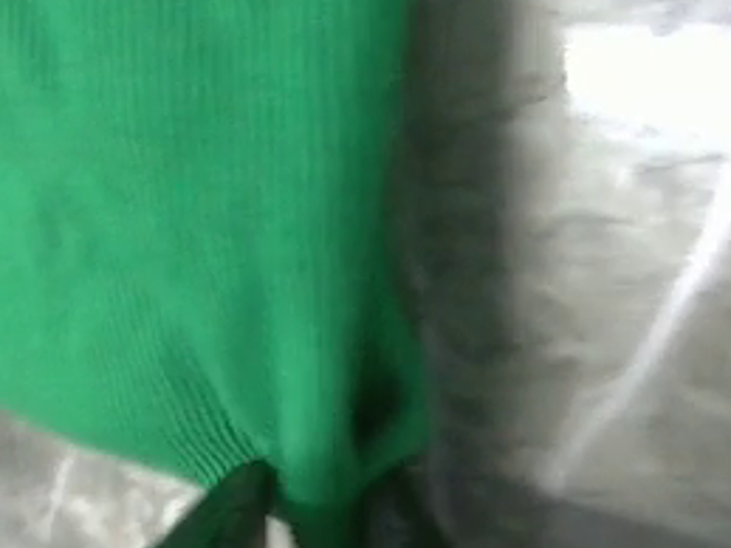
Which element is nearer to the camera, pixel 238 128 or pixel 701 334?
pixel 701 334

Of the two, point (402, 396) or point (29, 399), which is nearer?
point (402, 396)

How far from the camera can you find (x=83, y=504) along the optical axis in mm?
224

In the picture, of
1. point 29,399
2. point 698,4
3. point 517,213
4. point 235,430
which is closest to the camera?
point 698,4

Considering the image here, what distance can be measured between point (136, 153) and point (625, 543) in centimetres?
7.9

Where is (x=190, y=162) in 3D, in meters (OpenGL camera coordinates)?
(-0.022, 0.014, -0.142)

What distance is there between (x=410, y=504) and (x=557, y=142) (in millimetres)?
44

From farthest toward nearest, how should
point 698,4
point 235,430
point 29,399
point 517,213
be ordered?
point 29,399, point 235,430, point 517,213, point 698,4

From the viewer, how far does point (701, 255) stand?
10.5cm

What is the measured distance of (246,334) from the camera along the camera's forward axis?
14.5 cm

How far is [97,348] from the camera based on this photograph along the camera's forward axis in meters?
0.17

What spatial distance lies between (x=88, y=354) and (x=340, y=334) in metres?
0.06

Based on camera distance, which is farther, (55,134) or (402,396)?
(55,134)

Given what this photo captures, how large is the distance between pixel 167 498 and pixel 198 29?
0.312 ft

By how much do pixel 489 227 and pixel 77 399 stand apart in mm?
85

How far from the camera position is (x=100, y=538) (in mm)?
224

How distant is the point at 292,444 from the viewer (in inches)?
5.44

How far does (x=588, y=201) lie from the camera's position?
0.11 meters

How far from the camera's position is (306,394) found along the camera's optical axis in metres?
0.13

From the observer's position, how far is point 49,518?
9.43 inches

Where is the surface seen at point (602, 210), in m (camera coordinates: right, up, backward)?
(0.023, 0.006, -0.111)

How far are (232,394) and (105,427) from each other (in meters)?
0.03

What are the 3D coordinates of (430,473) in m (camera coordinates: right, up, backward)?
(0.008, -0.026, -0.142)
